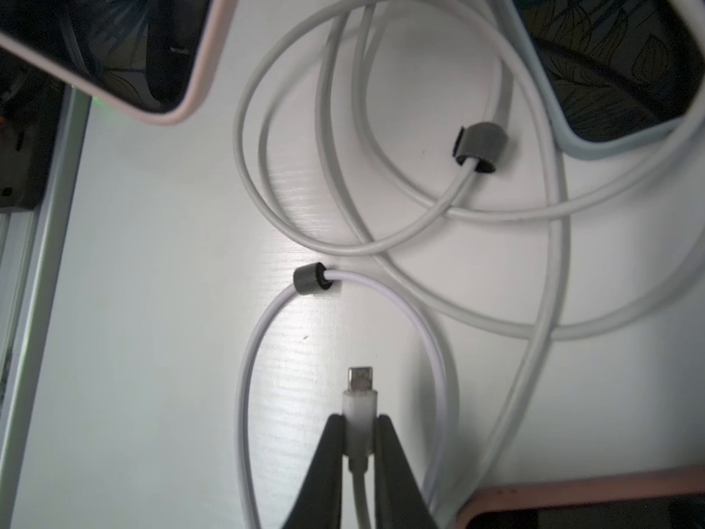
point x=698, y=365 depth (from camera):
9.6 cm
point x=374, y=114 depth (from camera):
14.4 cm
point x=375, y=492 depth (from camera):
8.5 cm
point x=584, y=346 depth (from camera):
10.6 cm
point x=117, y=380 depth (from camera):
16.9 cm
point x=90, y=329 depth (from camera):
18.1 cm
